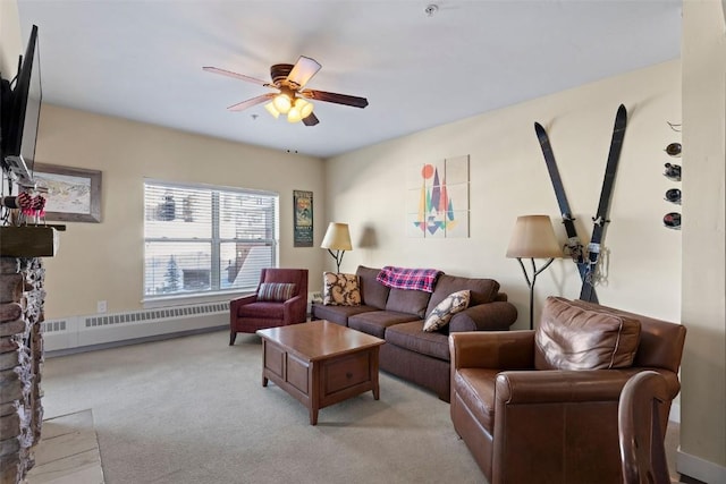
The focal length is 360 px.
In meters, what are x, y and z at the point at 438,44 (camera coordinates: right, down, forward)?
(0.51, -1.34, 2.43)

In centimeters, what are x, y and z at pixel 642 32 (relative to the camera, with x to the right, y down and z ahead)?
(178, -134, 227)

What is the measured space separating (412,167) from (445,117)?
769mm

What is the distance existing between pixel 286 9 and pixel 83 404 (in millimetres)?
3029

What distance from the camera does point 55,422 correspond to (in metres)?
2.31

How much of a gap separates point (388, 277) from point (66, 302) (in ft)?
11.1

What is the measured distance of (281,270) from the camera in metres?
4.56

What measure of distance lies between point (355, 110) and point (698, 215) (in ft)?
9.29

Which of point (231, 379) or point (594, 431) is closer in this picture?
point (594, 431)

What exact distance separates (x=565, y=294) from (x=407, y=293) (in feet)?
4.88

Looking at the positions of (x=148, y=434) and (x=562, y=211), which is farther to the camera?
(x=562, y=211)

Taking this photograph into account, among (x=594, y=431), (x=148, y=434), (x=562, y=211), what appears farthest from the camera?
(x=562, y=211)

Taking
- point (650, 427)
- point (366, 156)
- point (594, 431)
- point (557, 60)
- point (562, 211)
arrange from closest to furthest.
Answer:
point (650, 427)
point (594, 431)
point (557, 60)
point (562, 211)
point (366, 156)

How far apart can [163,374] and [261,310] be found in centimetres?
115

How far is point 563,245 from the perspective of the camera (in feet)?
10.3

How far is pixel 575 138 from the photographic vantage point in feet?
10.1

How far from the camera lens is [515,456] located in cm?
155

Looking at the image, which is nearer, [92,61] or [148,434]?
[148,434]

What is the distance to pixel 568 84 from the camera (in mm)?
3018

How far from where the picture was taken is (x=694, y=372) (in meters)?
1.87

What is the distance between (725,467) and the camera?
1749mm

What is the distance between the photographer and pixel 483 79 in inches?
116

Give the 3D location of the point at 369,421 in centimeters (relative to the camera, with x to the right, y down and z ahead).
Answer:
(4, 119, 238)
